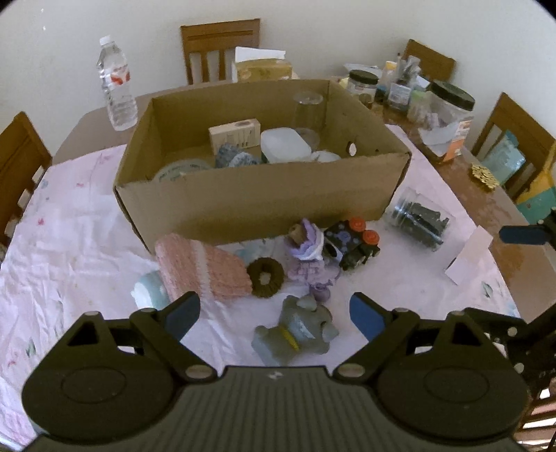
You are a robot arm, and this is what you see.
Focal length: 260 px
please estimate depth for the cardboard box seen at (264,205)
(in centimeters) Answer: ~24.4 centimeters
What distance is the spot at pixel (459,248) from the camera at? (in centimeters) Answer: ~29.2 centimeters
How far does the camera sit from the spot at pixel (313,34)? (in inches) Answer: ~41.6 inches
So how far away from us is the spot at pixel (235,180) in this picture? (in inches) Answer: ~8.3 inches
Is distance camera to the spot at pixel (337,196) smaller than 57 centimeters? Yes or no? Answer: yes
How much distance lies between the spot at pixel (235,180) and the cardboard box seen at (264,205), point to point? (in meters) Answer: ~0.044 meters
